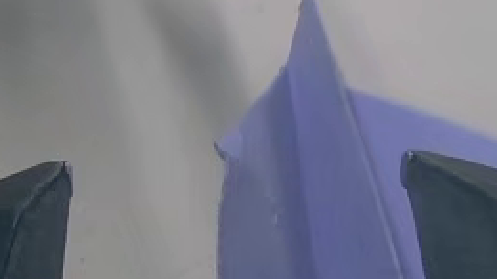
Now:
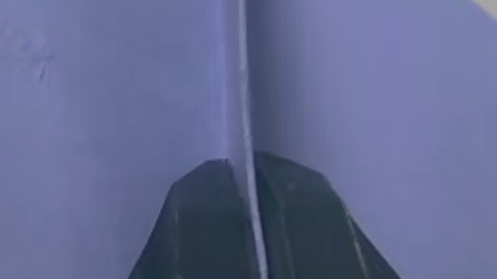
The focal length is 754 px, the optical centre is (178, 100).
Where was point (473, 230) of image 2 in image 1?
out of view
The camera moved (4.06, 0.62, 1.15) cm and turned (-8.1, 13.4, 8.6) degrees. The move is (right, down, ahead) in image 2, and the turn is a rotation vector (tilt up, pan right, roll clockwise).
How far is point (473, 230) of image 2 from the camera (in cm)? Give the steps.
In image 1: out of view, so can't triangulate
Depth ≈ 10.6 cm
